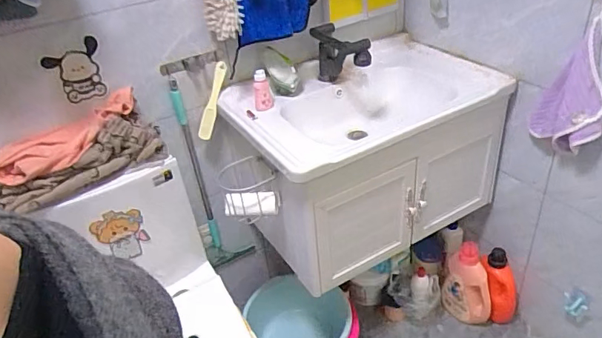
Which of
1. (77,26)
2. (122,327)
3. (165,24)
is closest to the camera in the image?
(122,327)

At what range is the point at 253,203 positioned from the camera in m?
1.164

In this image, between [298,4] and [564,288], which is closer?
[298,4]

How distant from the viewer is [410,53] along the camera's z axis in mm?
1441

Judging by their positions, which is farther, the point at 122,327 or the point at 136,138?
the point at 136,138

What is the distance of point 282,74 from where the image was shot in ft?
4.108

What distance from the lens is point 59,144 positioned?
3.383 feet

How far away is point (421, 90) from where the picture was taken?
139.8 centimetres

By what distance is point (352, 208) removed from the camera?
1143 millimetres

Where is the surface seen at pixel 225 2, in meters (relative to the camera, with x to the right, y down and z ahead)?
(-0.170, -0.376, 1.042)

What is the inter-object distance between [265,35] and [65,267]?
3.291ft

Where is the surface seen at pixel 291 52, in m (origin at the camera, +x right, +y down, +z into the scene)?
(-0.026, -0.324, 1.289)

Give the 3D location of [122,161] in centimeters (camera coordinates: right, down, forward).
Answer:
(-41.0, -1.8, 106.0)

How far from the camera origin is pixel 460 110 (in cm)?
116.6

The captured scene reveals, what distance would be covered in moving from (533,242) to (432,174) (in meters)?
0.492

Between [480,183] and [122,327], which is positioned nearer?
[122,327]

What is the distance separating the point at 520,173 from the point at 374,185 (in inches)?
20.91

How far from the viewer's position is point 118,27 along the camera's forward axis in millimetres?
1045

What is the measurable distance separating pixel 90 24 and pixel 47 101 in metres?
0.200

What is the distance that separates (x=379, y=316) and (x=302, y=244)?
25.38 inches

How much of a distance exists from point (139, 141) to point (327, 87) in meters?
0.578

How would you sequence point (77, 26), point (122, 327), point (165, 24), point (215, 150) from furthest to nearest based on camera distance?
point (215, 150) > point (165, 24) > point (77, 26) > point (122, 327)

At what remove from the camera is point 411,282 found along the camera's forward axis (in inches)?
61.01
